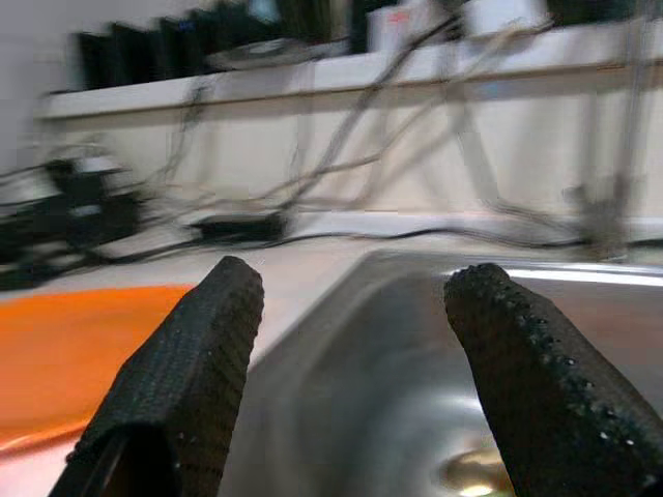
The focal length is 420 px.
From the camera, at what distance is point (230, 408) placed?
0.245ft

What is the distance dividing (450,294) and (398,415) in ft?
1.22

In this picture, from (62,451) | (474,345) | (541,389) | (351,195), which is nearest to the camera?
(541,389)

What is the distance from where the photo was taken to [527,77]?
0.48 metres

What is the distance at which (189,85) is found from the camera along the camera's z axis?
624mm

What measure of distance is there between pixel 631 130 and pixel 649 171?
0.09 metres

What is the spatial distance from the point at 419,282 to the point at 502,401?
1.238ft

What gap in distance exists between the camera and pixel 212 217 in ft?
2.10

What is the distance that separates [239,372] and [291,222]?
1.756 feet

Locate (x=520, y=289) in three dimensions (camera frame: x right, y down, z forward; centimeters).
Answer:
(3.8, 0.9, 8.3)

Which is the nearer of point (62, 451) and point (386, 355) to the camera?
point (62, 451)

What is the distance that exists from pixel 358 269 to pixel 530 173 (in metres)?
0.25

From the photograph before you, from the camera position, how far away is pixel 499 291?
0.08 m

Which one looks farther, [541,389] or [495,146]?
[495,146]

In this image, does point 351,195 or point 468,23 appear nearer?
point 468,23

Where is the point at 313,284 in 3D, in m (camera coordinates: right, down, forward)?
(-0.020, 0.044, 0.442)

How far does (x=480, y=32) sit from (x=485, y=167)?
6.27 inches

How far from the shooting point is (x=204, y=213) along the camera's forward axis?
68.4 cm

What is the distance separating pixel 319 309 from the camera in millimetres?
379

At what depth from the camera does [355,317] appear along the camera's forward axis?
0.38 meters

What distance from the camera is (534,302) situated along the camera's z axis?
0.253 feet

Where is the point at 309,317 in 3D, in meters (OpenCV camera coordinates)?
(-0.020, 0.066, 0.363)

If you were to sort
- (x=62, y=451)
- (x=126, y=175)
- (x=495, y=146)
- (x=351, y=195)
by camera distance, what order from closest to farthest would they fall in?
(x=62, y=451)
(x=495, y=146)
(x=351, y=195)
(x=126, y=175)
